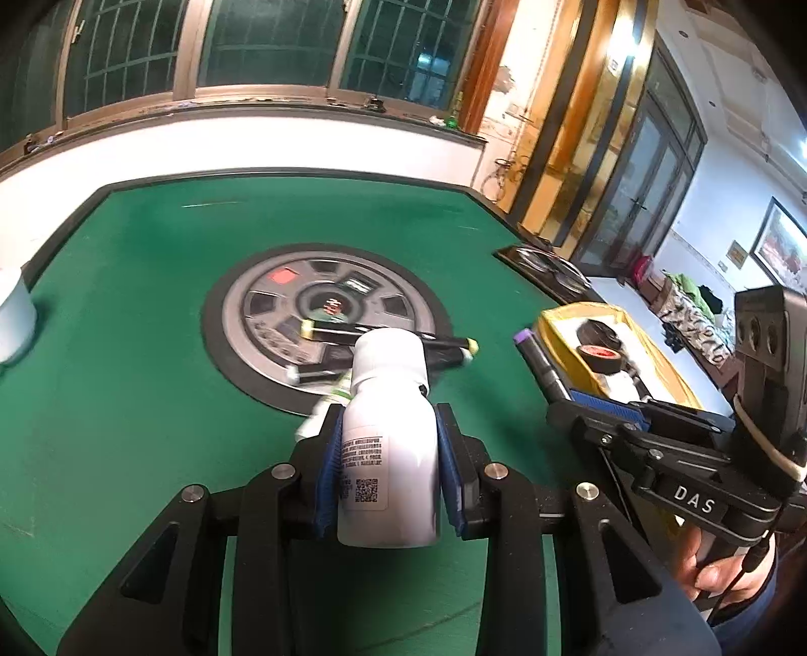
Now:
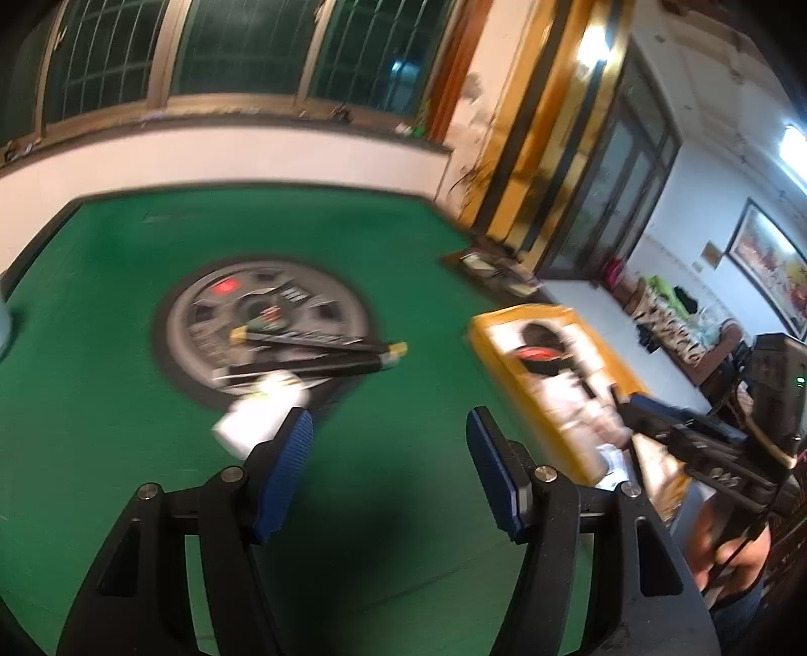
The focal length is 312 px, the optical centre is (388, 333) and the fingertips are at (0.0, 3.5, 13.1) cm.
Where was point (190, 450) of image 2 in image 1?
[256, 456]
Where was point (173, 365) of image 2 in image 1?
[233, 361]
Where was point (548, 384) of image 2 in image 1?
[610, 383]
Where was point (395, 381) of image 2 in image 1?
[467, 381]
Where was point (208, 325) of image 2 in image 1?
[268, 317]
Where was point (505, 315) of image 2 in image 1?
[564, 312]
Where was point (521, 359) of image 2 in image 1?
[583, 357]
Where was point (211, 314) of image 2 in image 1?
[269, 306]
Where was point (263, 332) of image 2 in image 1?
[330, 325]
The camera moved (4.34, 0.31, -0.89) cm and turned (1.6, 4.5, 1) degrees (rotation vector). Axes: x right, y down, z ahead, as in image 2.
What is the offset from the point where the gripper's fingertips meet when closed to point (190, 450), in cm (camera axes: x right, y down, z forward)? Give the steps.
In image 1: (256, 456)
Lens distortion: too large to triangulate
Depth ~ 16.9 cm
Right of the camera ~ -13.3 cm
Down from the camera ~ 7.9 cm
Offset = (right, down, depth) - fingertips = (-13.3, 7.9, 16.9) - (0.0, 3.5, 13.1) = (-13.3, 4.4, 3.8) cm
Between the fingers? no
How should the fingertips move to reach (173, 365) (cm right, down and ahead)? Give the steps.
In image 1: (233, 361)
Lens distortion: too large to triangulate
Depth ~ 21.1 cm
Right of the camera ~ -17.6 cm
Down from the camera ~ 2.7 cm
Offset = (right, down, depth) - fingertips = (-17.6, 2.7, 21.1) - (0.0, 3.5, 13.1) = (-17.6, -0.8, 8.0) cm
Between the fingers? no
